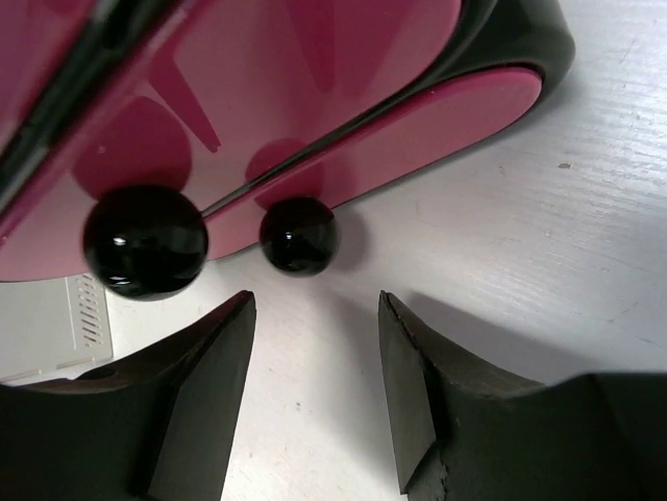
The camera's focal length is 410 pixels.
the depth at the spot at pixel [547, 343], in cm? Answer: ~13 cm
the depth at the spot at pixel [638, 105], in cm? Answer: ~12 cm
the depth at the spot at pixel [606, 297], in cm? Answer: ~12 cm
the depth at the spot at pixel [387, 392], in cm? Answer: ~13 cm
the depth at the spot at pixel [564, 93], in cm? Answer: ~13 cm
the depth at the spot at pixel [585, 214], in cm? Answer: ~13 cm
